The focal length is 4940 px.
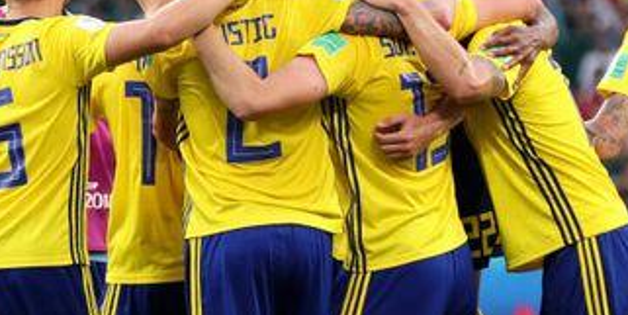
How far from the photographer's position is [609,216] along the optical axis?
1641 cm

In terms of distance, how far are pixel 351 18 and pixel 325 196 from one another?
0.56 meters

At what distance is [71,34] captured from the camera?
15.4m

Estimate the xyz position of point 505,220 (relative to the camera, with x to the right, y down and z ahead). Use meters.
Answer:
(0.64, 0.21, 16.41)

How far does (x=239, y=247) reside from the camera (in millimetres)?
15047

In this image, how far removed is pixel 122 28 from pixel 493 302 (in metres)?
35.4

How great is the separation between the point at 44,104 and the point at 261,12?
75 cm

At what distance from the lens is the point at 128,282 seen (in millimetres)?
16454

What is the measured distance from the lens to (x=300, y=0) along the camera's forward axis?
15387 millimetres

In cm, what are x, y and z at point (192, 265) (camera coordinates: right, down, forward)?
(-37, 33, 1527)

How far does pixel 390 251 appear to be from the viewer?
15491 mm

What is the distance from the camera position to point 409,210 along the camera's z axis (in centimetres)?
1565

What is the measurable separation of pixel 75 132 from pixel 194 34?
98 centimetres

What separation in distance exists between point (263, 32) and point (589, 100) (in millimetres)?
41269

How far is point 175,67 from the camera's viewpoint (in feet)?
50.7

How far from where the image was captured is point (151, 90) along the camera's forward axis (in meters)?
16.0

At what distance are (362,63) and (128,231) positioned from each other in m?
1.41

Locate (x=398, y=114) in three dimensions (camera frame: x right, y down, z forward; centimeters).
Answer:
(27, -14, 1560)
